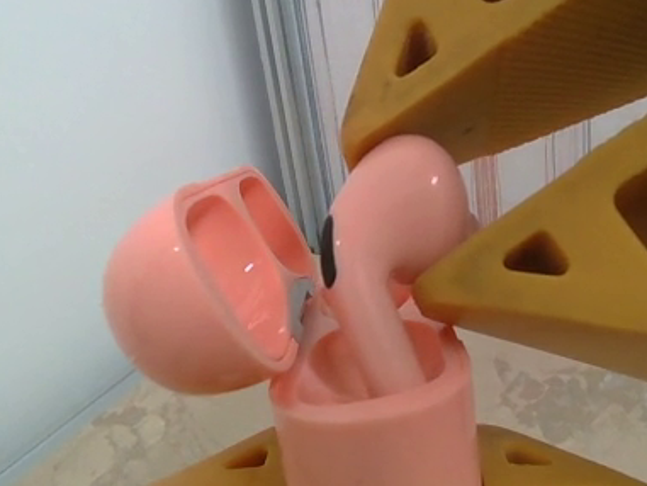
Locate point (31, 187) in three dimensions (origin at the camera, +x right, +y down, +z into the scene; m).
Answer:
(-0.273, -0.052, 0.644)

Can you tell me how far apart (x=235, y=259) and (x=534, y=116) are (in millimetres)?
44

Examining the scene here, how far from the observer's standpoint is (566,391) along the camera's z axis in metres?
0.53

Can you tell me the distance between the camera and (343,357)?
0.07 m

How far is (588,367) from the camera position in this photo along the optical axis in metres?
0.55

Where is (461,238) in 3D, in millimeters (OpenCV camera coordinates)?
(15, 0, 71)

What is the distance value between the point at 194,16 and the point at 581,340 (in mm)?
792

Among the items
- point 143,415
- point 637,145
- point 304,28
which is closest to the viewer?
point 637,145

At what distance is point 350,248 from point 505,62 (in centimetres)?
2.7

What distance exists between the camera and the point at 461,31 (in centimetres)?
7.0

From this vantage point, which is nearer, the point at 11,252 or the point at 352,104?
the point at 352,104

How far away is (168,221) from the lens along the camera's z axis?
0.07 meters

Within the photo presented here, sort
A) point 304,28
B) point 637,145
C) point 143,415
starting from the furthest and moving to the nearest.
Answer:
1. point 304,28
2. point 143,415
3. point 637,145

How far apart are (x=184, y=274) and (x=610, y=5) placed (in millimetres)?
55

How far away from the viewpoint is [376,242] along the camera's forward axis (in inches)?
2.69

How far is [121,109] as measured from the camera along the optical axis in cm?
71.7

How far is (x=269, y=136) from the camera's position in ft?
2.98

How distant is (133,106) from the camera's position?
2.395ft

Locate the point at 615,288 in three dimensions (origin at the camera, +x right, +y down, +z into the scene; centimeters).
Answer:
(2.7, 0.4, 6.0)

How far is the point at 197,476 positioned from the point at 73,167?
0.65 metres

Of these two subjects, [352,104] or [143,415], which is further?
[143,415]

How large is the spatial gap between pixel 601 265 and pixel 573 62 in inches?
1.20
